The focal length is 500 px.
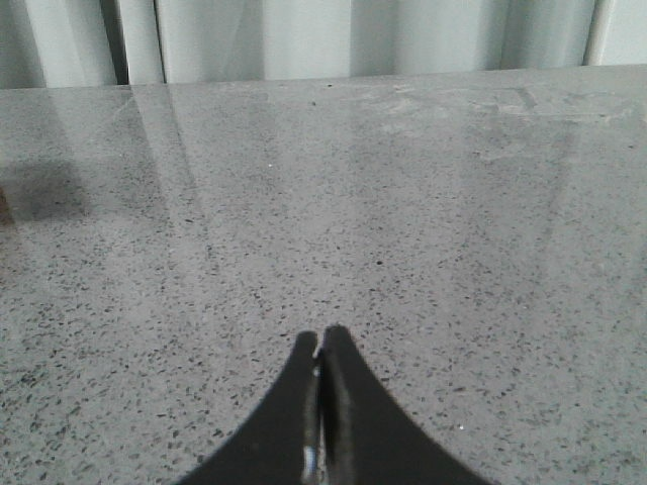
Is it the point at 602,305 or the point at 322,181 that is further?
the point at 322,181

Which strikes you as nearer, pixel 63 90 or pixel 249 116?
pixel 249 116

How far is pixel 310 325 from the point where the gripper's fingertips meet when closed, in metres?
0.109

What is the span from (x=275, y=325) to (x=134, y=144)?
28.0cm

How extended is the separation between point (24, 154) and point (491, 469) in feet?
1.399

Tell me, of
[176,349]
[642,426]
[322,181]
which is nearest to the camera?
[642,426]

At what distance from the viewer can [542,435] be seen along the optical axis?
0.567 ft

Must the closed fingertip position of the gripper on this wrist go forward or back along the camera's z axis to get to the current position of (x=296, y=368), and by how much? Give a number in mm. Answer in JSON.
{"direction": "back", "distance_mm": 24}

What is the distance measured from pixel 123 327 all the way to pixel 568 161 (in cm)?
32.7

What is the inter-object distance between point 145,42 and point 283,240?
1.411 ft

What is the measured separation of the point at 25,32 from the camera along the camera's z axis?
0.630 m

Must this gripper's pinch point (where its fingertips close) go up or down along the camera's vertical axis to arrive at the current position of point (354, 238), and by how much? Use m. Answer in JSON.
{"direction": "up", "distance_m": 0.027}

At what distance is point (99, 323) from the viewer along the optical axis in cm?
23.1

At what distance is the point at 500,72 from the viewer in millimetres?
619

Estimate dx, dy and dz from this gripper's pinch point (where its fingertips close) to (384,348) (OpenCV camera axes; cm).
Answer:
(2.4, 1.8, 9.5)

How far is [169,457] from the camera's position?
0.170 metres

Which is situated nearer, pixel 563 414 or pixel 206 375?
pixel 563 414

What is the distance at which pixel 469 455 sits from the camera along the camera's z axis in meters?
0.168

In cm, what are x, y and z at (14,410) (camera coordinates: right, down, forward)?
(-11.5, 6.8, 18.9)

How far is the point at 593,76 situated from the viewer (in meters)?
0.583

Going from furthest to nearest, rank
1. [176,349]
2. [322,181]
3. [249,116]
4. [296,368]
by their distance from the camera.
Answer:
[249,116]
[322,181]
[176,349]
[296,368]

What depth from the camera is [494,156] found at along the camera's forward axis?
39.0 centimetres

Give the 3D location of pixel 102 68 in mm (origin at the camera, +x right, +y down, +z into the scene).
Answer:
(-267, -200, 616)

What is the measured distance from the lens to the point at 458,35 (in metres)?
0.612

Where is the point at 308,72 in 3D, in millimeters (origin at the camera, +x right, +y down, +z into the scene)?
(-15, -202, 636)

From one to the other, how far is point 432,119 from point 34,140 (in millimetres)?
365

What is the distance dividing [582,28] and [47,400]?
677 mm
